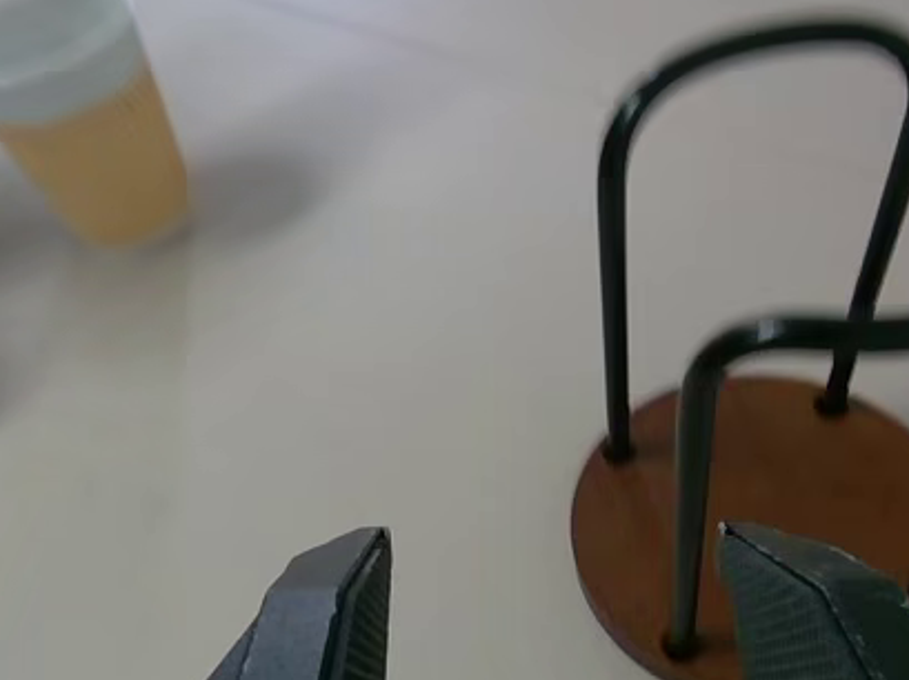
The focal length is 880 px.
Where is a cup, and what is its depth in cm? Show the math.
Location: (50, 63)
Endpoints: (2, 143), (159, 92)
Span in pixels = √((159 − 2)² + (143 − 92)²) = 165 px
True span ≈ 6.1 cm
Distance from the camera = focal length × true span ÷ span in pixels = 880 × 6.1 ÷ 165 = 32.5 cm
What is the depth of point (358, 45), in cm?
44.6
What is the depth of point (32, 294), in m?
0.36
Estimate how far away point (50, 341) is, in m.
0.35
